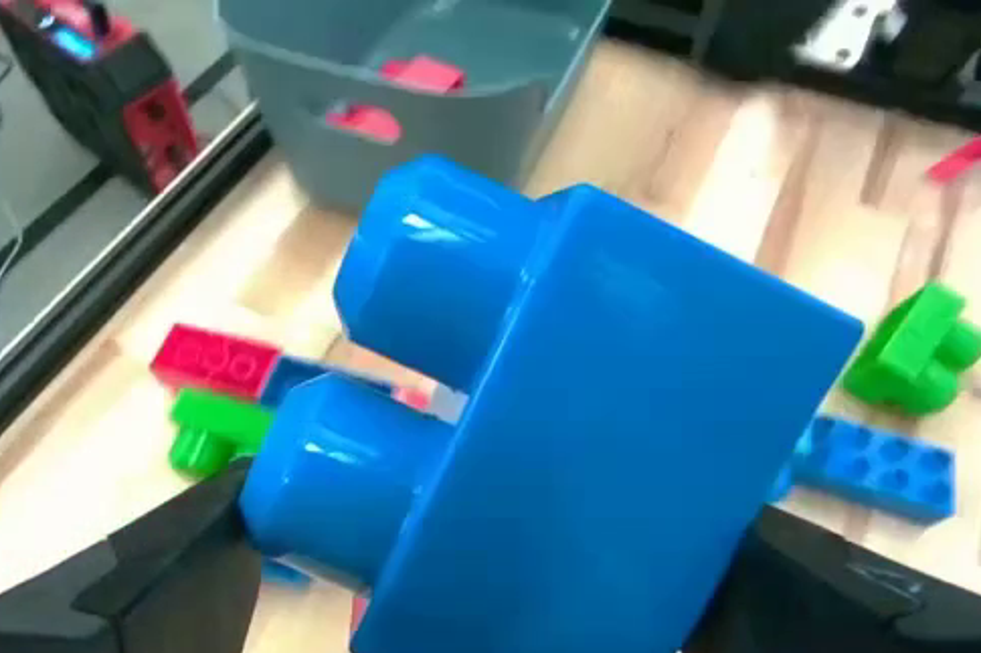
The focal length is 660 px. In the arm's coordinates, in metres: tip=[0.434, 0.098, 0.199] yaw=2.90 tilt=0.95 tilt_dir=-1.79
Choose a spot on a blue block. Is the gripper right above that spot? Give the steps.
Blue block: at (537, 524)
Spot straight below the gripper: (456, 484)
Gap right in the picture: about 0.007 m
Gap up in the picture: about -0.018 m
Picture right, in the arm's axes = (cos(yaw), sin(yaw)) = (cos(2.90), sin(2.90)) = (-0.971, 0.239)
Picture up, in the arm's axes = (-sin(yaw), cos(yaw)) = (-0.239, -0.971)
Move = gap right * picture right + gap up * picture up = 0.007 * (-0.971, 0.239) + (-0.018) * (-0.239, -0.971) = (-0.002, 0.019) m
Target = tip + move = (0.434, 0.098) + (-0.002, 0.019) = (0.432, 0.117) m
Length of the move = sqrt((-0.002)^2 + 0.019^2) = 0.019 m
Lined up (within 0.02 m)? 0.019 < 0.02, so yes
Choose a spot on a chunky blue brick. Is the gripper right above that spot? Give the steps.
Chunky blue brick: at (290, 366)
Spot straight below the gripper: (456, 484)
Gap right in the picture: about -0.072 m
Gap up in the picture: about 0.146 m
Picture right, in the arm's axes = (cos(yaw), sin(yaw)) = (cos(2.90), sin(2.90)) = (-0.971, 0.239)
Picture up, in the arm's axes = (-sin(yaw), cos(yaw)) = (-0.239, -0.971)
Move = gap right * picture right + gap up * picture up = -0.072 * (-0.971, 0.239) + 0.146 * (-0.239, -0.971) = (0.035, -0.159) m
Target = tip + move = (0.434, 0.098) + (0.035, -0.159) = (0.469, -0.061) m
Length of the move = sqrt(0.035^2 + (-0.159)^2) = 0.163 m
Lined up (within 0.02 m)? 0.163 >= 0.02, so no
